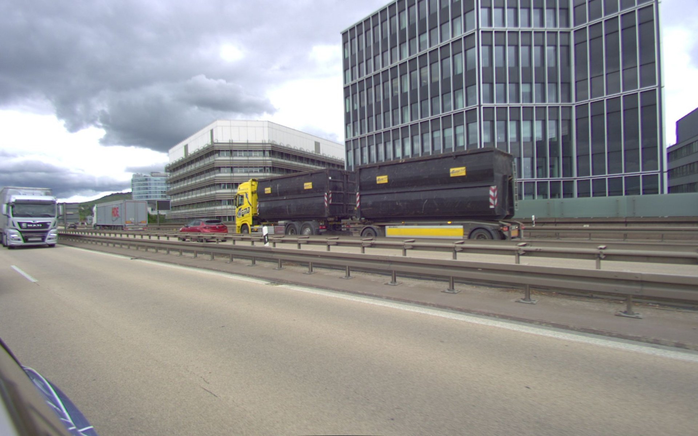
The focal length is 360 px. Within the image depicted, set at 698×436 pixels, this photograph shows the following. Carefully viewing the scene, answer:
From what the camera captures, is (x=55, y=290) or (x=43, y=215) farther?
(x=43, y=215)

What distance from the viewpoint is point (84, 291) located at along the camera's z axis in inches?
328

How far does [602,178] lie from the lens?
40.1 m

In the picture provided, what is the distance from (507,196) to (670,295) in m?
8.63

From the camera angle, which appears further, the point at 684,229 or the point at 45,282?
the point at 684,229

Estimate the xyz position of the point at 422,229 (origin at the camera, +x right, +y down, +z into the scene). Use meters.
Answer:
(3.28, 0.51, 15.10)

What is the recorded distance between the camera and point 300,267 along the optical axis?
10.5 metres

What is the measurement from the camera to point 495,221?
13699 mm

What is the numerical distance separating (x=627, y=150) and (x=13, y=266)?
50283mm

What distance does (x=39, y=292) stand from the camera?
8.34 m

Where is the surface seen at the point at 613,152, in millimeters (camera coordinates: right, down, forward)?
(29428, -6841, 39579)

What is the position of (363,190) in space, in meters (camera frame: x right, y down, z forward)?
(1.03, -1.31, 18.43)

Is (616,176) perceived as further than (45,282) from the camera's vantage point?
Yes

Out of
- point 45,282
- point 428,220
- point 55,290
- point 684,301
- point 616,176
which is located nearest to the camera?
point 684,301

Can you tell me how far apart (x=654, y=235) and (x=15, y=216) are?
36076 mm

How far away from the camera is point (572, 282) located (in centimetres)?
522

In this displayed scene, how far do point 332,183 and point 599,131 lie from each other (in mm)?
37281

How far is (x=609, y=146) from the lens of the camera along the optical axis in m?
39.7

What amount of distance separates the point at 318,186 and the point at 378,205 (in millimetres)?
3368

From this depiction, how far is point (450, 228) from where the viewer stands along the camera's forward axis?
46.8 feet

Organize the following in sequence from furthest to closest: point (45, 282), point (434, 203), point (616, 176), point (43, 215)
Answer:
point (616, 176) > point (43, 215) > point (434, 203) > point (45, 282)

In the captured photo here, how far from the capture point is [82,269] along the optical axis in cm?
1261

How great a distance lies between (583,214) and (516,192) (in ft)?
27.7
